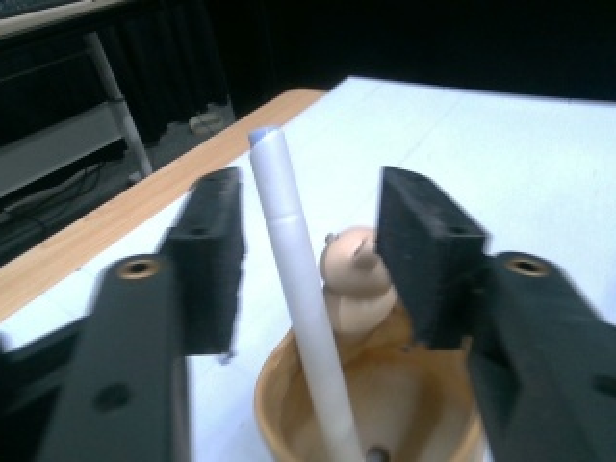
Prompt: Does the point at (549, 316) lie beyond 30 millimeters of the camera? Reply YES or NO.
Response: YES

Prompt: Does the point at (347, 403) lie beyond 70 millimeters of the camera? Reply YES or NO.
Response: YES

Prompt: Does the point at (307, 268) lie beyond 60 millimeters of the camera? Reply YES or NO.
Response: YES

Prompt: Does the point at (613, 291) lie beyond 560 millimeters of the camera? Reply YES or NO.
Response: NO

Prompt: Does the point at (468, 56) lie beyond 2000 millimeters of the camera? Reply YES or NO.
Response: NO

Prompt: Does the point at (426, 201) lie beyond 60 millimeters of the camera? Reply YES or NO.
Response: YES

